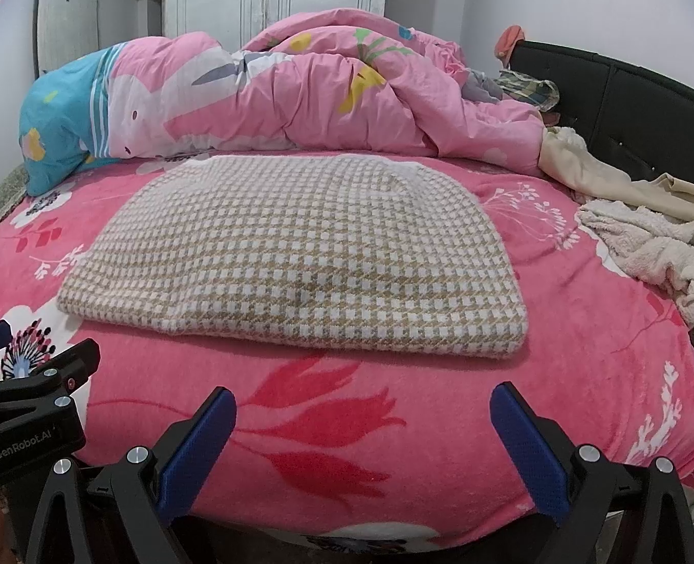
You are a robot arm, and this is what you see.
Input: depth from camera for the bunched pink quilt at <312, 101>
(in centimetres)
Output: roughly 52.0 centimetres
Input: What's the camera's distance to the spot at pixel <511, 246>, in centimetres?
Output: roughly 35.7 centimetres
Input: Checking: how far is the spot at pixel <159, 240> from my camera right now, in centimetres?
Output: roughly 27.5 centimetres
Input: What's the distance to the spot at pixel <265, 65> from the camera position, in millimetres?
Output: roughly 493 millimetres
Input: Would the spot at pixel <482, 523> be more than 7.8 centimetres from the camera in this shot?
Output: yes
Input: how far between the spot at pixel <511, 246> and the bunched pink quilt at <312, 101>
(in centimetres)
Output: roughly 43.2 centimetres
